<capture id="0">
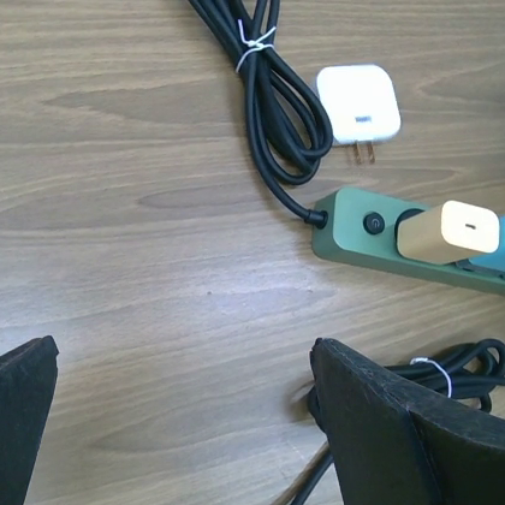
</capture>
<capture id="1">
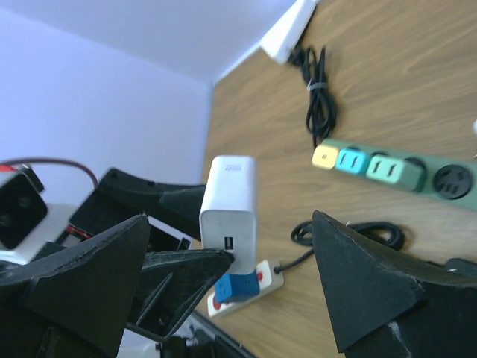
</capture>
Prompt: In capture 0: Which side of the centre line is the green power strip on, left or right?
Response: right

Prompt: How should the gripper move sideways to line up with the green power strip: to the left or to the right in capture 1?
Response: right

